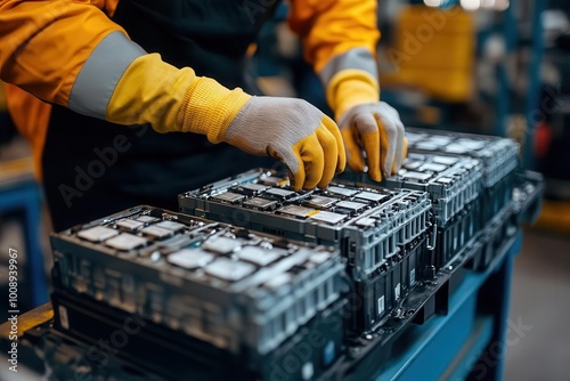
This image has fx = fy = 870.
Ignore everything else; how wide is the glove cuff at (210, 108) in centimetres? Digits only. 9.2
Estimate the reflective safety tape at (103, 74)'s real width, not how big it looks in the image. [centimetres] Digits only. 4.6
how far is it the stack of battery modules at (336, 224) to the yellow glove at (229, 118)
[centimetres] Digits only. 20.0
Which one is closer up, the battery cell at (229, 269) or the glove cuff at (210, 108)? battery cell
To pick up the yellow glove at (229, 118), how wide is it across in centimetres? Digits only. 9.5
